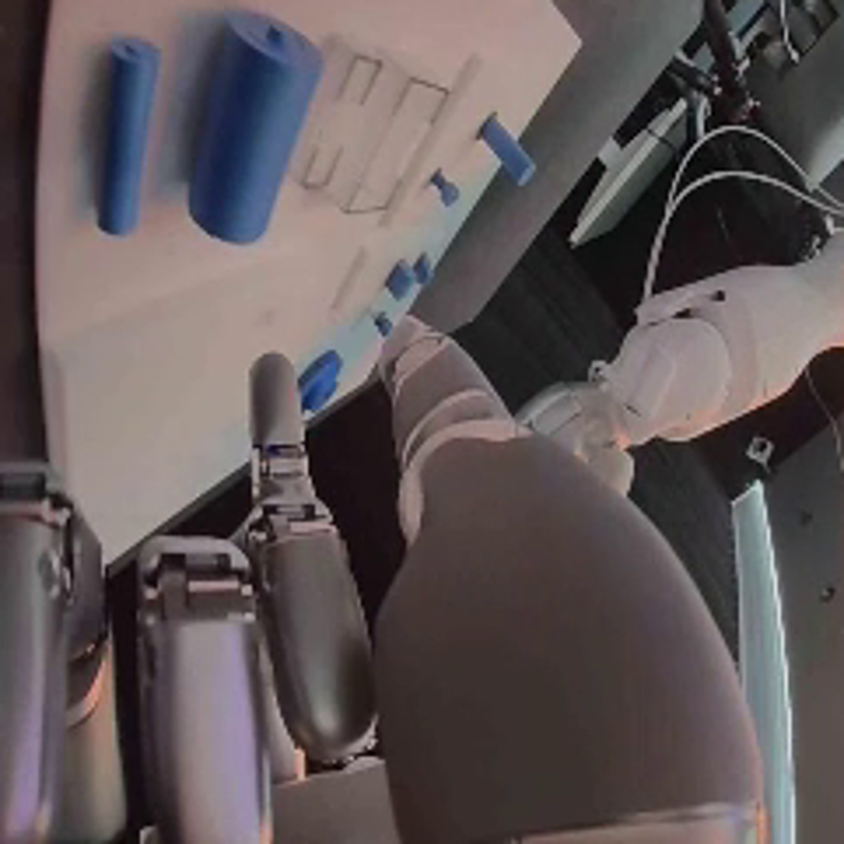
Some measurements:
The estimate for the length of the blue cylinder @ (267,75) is 61 mm.
